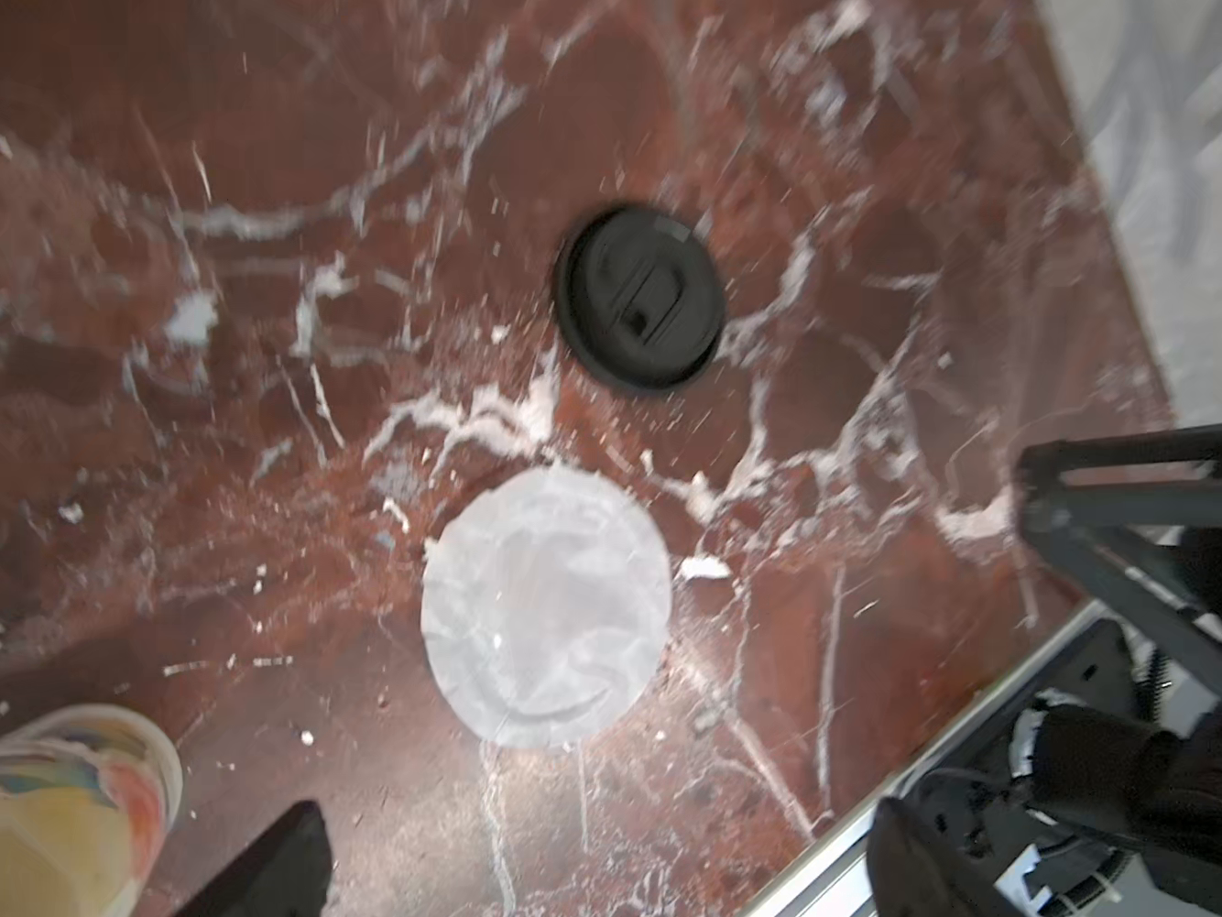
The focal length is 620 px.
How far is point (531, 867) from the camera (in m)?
0.27
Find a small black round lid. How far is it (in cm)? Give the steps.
Position in the image: (637, 280)
Endpoints: (567, 339), (711, 261)
Span in the image = sqrt((711 - 567)^2 + (339 - 261)^2) = 164 px
True span ≈ 8.0 cm
Distance from the camera = focal length * true span / span in the image = 620 * 8.0 / 164 = 30.2 cm
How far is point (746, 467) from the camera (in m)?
0.32
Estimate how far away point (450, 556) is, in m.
0.26
